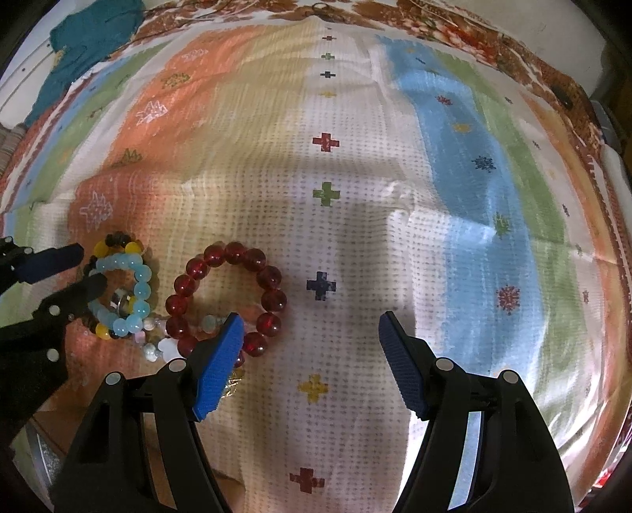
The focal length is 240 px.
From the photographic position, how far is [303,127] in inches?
6.65

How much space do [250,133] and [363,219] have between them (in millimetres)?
111

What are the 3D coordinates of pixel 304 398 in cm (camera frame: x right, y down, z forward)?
(-0.5, 7.3, 11.1)

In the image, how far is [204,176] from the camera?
141mm

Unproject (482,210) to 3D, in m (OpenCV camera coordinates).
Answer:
(0.125, -0.036, 0.149)

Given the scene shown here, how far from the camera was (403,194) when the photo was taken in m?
0.140

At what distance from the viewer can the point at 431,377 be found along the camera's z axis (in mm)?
70

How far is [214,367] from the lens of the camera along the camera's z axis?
0.078 m

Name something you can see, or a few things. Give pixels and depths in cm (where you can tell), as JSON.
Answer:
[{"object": "red bracelet", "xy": [261, 261]}, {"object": "striped cloth", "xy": [395, 158], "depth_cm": 16.6}]

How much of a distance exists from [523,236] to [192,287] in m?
0.247

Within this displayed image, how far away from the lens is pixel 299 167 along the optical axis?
148 millimetres

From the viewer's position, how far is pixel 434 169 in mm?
164

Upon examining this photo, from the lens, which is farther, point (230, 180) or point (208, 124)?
point (208, 124)

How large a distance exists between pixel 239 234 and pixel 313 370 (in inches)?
3.50

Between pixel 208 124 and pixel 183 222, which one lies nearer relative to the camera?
pixel 183 222

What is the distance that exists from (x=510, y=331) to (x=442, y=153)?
151 millimetres

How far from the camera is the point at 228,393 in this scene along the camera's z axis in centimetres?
11.2

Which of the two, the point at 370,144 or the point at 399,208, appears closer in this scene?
the point at 399,208
